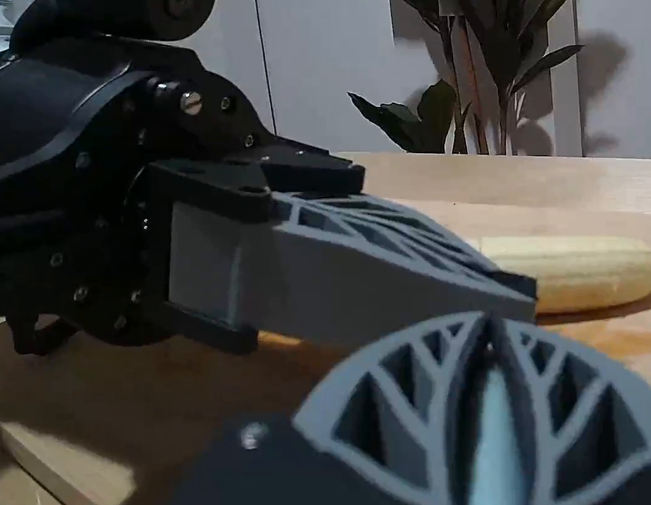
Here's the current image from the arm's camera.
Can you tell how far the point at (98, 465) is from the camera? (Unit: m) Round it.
0.19 m
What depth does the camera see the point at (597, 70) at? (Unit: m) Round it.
1.50 m
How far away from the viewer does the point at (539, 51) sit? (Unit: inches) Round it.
56 in
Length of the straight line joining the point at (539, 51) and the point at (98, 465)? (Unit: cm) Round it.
148 cm
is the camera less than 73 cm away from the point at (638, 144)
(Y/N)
N
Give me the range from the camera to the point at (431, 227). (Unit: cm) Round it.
15 cm
